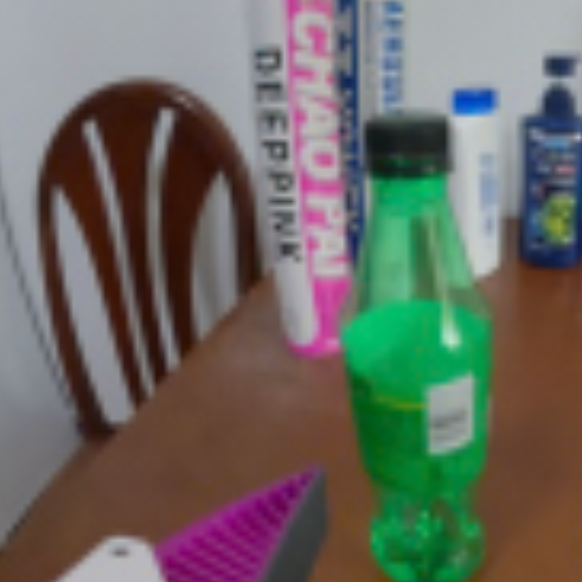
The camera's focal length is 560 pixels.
[request] Please identify which of point (559, 572) and point (86, 284) is nearest the camera.
[reply] Point (559, 572)
[request] Which is the far one, point (495, 425) or point (406, 169)?
[reply] Point (495, 425)
[request] How far back from the lens is point (15, 489) (centimeters)?
[reply] About 122.1cm
[request] which one is more distant point (131, 47) or point (546, 239)
[reply] Point (131, 47)
[request] For the log: distance between point (131, 47) and point (15, 489) (centimeters)?
[reply] About 105.1cm
